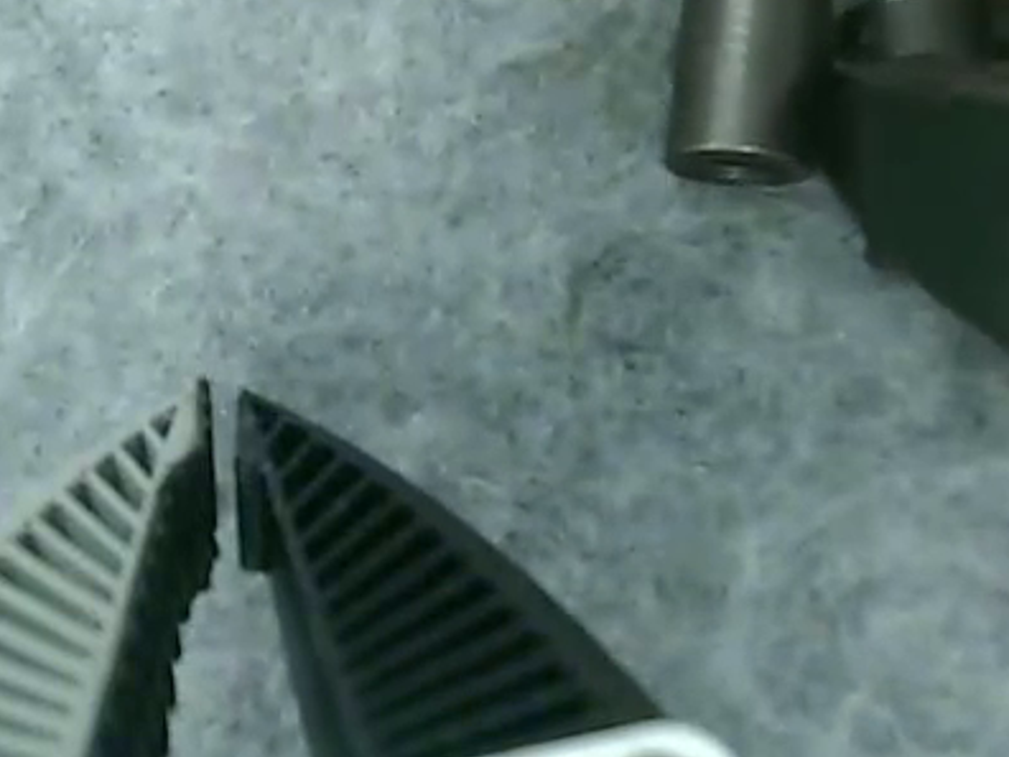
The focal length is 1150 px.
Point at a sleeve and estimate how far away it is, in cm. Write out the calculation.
Location: (747, 34)
Endpoints: (679, 23), (828, 44)
Apparent size = sqrt((828 - 679)^2 + (44 - 23)^2) = 150 px
Actual size: about 1.8 cm
Depth = focal length * actual size / apparent size = 1150 * 1.8 / 150 = 13.8 cm
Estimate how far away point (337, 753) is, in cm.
8.8
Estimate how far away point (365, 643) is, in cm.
9.3
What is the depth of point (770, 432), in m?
0.151
